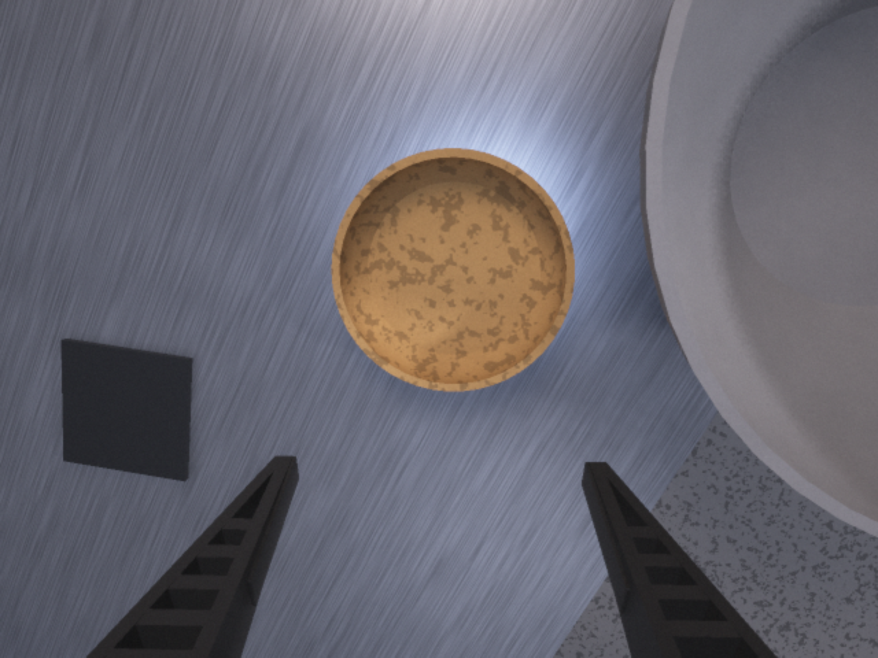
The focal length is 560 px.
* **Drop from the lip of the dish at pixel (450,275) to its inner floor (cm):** 1.1
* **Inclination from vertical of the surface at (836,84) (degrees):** 90
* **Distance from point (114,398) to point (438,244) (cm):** 12.6
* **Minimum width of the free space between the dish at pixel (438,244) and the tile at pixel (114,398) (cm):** 6.0
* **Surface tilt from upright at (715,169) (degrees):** 42
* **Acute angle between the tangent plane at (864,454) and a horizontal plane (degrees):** 65
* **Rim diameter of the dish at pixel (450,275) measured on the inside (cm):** 6.6
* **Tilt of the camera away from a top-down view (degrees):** 13
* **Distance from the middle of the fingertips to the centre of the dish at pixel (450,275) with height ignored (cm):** 4.3
